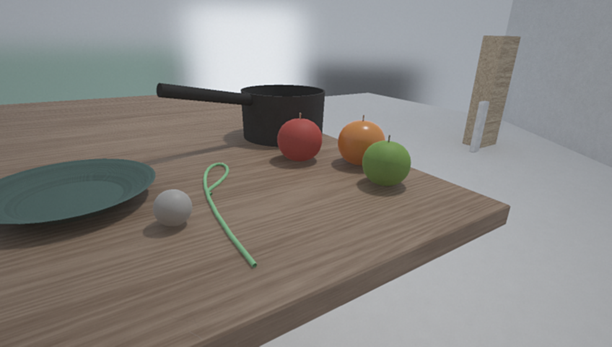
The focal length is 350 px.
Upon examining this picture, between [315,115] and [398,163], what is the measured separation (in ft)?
0.820

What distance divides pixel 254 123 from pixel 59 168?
1.026 ft

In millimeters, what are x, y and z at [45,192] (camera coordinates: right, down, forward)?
(-331, 24, 438)

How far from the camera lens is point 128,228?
37.0 cm

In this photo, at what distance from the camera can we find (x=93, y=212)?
14.07 inches

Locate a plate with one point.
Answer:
(71, 190)

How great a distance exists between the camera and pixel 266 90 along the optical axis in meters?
0.766

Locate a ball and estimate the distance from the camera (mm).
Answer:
[172,207], 355 mm

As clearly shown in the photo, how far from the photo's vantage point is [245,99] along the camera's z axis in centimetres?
62.5

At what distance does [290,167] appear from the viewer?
0.555 m

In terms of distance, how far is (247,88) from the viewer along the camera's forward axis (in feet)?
2.380

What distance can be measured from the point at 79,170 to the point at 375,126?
43.8 cm

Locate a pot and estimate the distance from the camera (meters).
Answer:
[259, 108], 0.635 meters

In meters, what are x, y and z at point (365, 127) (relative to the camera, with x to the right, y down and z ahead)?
(0.092, -0.071, 0.536)

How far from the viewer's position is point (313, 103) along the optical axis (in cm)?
64.8

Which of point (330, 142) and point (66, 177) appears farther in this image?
point (330, 142)

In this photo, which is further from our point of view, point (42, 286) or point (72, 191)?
point (72, 191)

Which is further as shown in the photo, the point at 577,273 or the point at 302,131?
the point at 577,273

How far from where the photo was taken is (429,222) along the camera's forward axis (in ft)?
1.306

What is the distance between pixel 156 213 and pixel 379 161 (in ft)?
0.916
